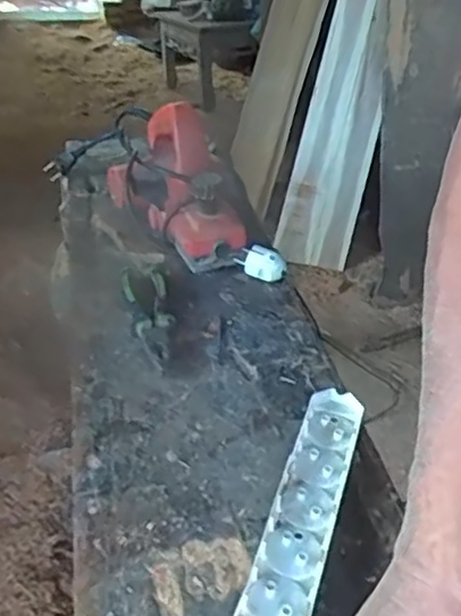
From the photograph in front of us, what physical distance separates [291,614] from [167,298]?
1.216ft

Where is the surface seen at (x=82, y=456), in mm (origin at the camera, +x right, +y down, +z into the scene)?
(-125, 124, 588)

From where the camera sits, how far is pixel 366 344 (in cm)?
151.1

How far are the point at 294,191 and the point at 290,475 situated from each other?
1.18 metres

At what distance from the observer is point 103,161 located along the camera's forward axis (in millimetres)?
1080

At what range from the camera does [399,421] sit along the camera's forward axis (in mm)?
1284

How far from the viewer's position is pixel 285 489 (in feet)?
1.80

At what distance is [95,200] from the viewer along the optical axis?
3.174 ft

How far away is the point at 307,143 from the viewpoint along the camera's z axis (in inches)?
63.37

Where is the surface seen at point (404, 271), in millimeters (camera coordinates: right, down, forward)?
(409, -88, 1573)

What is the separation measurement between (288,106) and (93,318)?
43.20 inches

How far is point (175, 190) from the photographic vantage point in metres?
0.83

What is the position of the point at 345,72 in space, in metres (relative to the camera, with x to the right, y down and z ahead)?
(0.271, -0.554, 1.534)

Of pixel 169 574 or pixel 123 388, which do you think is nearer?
pixel 169 574

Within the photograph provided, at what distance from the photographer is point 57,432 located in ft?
3.52

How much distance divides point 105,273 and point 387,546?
1.512ft

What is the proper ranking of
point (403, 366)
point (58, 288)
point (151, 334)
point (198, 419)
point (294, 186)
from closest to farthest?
1. point (198, 419)
2. point (151, 334)
3. point (58, 288)
4. point (403, 366)
5. point (294, 186)

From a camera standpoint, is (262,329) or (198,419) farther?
(262,329)

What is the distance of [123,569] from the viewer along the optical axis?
1.653 feet

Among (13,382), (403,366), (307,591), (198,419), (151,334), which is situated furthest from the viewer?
(403,366)

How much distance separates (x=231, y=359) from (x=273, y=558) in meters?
0.23

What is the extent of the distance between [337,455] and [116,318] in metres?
0.30

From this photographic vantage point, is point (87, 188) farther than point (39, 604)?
Yes
